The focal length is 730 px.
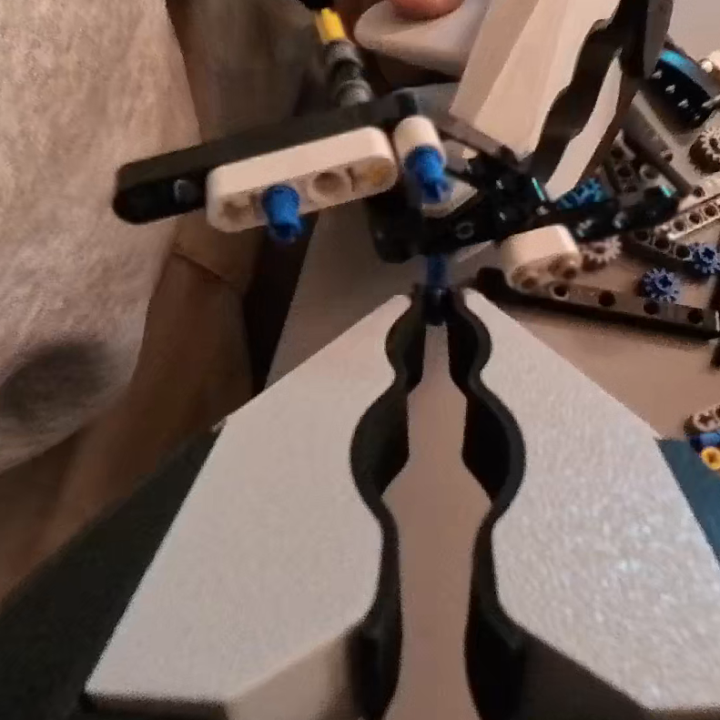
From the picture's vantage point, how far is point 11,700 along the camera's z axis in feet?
0.222

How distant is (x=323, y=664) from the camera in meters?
0.069

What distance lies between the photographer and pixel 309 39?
1.038ft

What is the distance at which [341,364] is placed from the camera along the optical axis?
109 mm

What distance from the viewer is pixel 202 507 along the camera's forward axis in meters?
0.086

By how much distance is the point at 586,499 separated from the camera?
0.082 metres

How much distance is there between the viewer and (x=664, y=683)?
0.206 feet

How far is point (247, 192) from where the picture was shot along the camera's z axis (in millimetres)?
120
